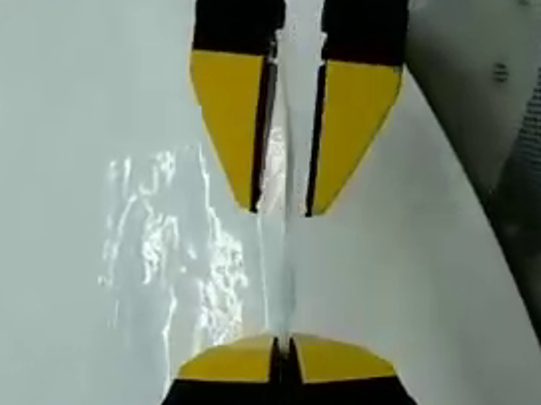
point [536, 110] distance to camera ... 20 centimeters
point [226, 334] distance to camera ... 23 centimeters
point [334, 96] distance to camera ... 11 centimeters
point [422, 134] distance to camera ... 24 centimeters
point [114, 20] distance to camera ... 40 centimeters
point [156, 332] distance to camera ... 25 centimeters
